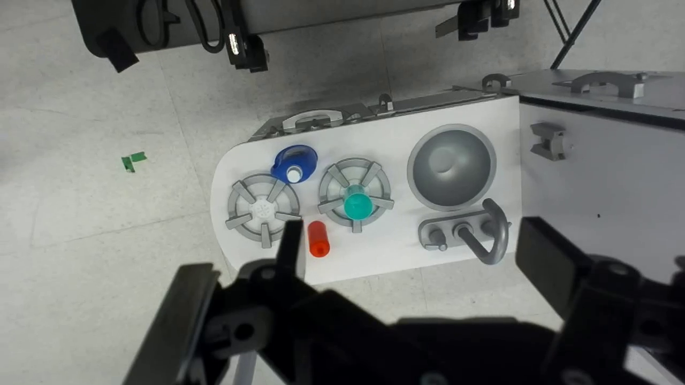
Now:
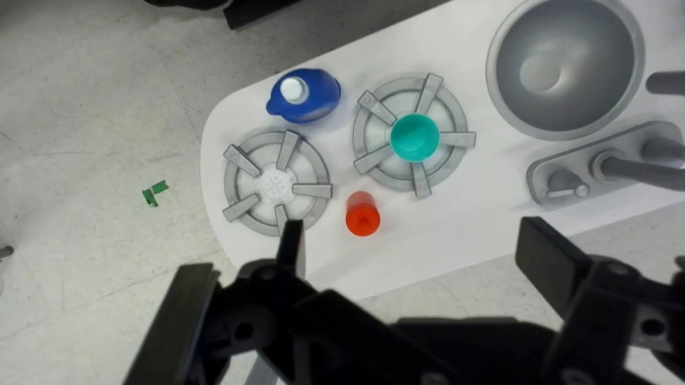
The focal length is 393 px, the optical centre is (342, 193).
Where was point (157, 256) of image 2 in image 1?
[127, 213]
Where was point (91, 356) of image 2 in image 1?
[54, 286]
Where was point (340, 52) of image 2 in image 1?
[319, 133]
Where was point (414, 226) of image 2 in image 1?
[347, 246]
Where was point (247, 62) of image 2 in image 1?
[232, 68]
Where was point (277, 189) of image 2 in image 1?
[264, 212]
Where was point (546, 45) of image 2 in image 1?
[446, 150]
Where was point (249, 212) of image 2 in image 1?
[243, 224]
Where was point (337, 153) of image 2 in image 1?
[307, 194]
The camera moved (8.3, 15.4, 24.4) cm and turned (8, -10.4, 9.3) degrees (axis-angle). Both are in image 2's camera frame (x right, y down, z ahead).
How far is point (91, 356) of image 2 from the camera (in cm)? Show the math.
Same point in image 1: (54, 286)
Lens distortion: small
With the camera's turn undone = (54, 286) rotated by (-8, 10.4, -9.3) degrees = (162, 371)
Disparity in x = 162 - 91 = 71 px
Pixels from centre = 162 - 342 = -180 px
Depth = (focal length * move right - pixels from centre * move ahead) / disparity = (393 * 8.3 - (-180) * 24.4) / 71 = (3261.9 - (-4392)) / 71 = 7653.9 / 71 = 107.8 cm
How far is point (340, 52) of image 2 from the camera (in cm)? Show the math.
Same point in image 1: (319, 133)
Lens distortion: small
With the camera's turn undone = (319, 133) rotated by (-8, 10.4, -9.3) degrees = (385, 187)
Disparity in y = 187 - 52 = 135 px
Pixels from centre = 187 - 193 = -6 px
Depth = (focal length * move down - pixels from centre * move ahead) / disparity = (393 * 15.4 - (-6) * 24.4) / 135 = (6052.2 - (-146.4)) / 135 = 6198.6 / 135 = 45.9 cm
